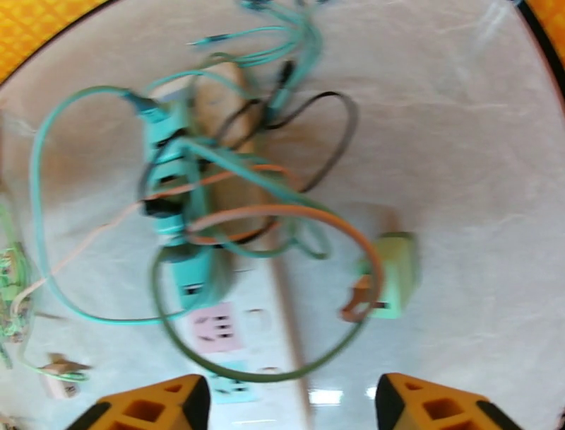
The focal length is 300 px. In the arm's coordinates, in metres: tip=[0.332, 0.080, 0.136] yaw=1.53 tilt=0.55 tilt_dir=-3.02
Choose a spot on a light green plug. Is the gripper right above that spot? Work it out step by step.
Light green plug: at (395, 276)
Where the gripper would land: (310, 308)
Offset right in the picture ≈ 0.052 m
Offset up in the picture ≈ 0.027 m
Picture right, in the arm's axes = (cos(yaw), sin(yaw)) = (cos(1.53), sin(1.53)) = (0.041, 0.999)
Picture up, in the arm's axes = (-sin(yaw), cos(yaw)) = (-0.999, 0.041)
Move = offset right · picture right + offset up · picture up = 0.052 · (0.041, 0.999) + 0.027 · (-0.999, 0.041) = (-0.025, 0.053) m
Goal = tip + move = (0.332, 0.080) + (-0.025, 0.053) = (0.307, 0.133) m
Length of the move = √((-0.025)² + 0.053²) = 0.059 m
Lined up (within 0.02 m)? 0.059 ≥ 0.02, so no
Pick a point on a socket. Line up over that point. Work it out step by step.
Socket: at (287, 317)
Where the gripper would land: (310, 308)
Offset right in the picture ≈ -0.016 m
Offset up in the picture ≈ -0.004 m
Picture right, in the arm's axes = (cos(yaw), sin(yaw)) = (cos(1.53), sin(1.53)) = (0.041, 0.999)
Picture up, in the arm's axes = (-sin(yaw), cos(yaw)) = (-0.999, 0.041)
Move = offset right · picture right + offset up · picture up = -0.016 · (0.041, 0.999) + (-0.004) · (-0.999, 0.041) = (0.003, -0.016) m
Goal = tip + move = (0.332, 0.080) + (0.003, -0.016) = (0.335, 0.064) m
Length of the move = √(0.003² + (-0.016)²) = 0.016 m
Lined up before moving (within 0.02 m)? 0.016 < 0.02, so yes
